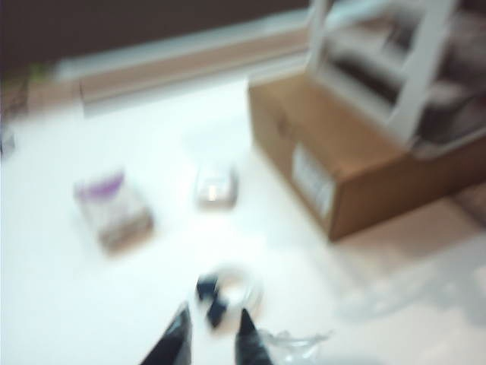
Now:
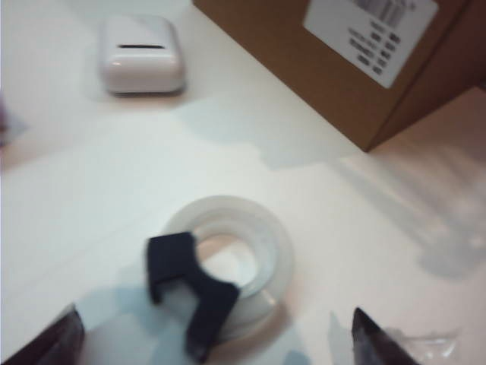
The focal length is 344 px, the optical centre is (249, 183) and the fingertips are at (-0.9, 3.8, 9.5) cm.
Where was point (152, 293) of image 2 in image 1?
[199, 297]
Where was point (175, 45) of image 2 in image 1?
[230, 181]
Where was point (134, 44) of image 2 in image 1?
[212, 179]
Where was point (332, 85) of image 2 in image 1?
[307, 207]
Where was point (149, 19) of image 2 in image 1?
[222, 164]
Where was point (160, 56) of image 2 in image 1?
[222, 188]
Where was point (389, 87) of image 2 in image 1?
[325, 217]
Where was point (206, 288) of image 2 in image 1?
[216, 297]
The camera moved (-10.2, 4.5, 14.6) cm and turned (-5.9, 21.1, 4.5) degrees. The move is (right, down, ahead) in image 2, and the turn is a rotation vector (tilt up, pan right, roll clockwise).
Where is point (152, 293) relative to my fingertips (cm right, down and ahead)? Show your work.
In image 1: (199, 297)
Lens distortion: small
Corrected for the turn = (199, 297) rotated by (5.9, -21.1, -4.5) degrees = (69, 279)
Parallax in x = 69 - 152 = -83 px
Pixels from centre = 69 - 249 = -180 px
Depth = (focal length * move right - pixels from centre * move ahead) / parallax = (344 * (-10.2) - (-180) * 14.6) / (-83) = (-3508.8 - (-2628)) / (-83) = -880.8 / (-83) = 10.6 cm
Right of the camera = (x - centre x) * depth / focal length = (152 - 249) * 10.6 / 344 = -3.0 cm
Down from the camera = (y - centre y) * depth / focal length = (293 - 183) * 10.6 / 344 = 3.4 cm
From the fingertips = (right, down, depth) - fingertips = (-3.0, 3.4, 10.6) - (-0.9, 3.8, 9.5) = (-2.1, -0.4, 1.1) cm
If I closed now, would that point be between the fingertips? maybe
